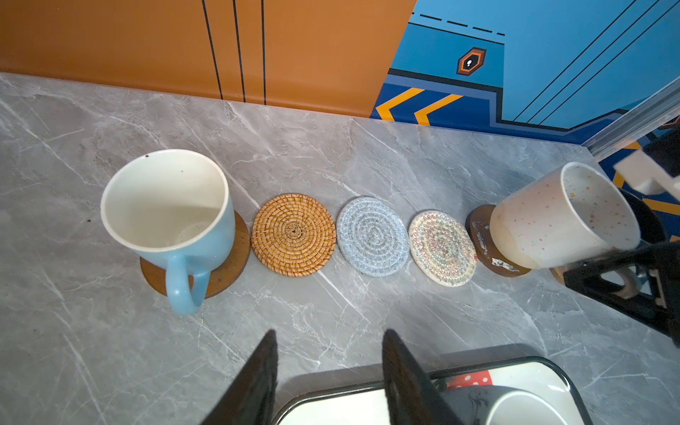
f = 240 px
<question>Work out which of pixel (462,298) and pixel (157,277) is closer to the camera.</question>
<answer>pixel (157,277)</answer>
<question>How far back from the lens is pixel (314,249)? A rough figure will do.</question>
<answer>0.30 metres</answer>
<question>From pixel (538,14), how far is pixel (60,186)? A rough figure will do.</question>
<answer>0.67 metres</answer>
<question>Which is nearer to us in this shot, pixel (89,371) or pixel (197,14)?</question>
<answer>pixel (89,371)</answer>
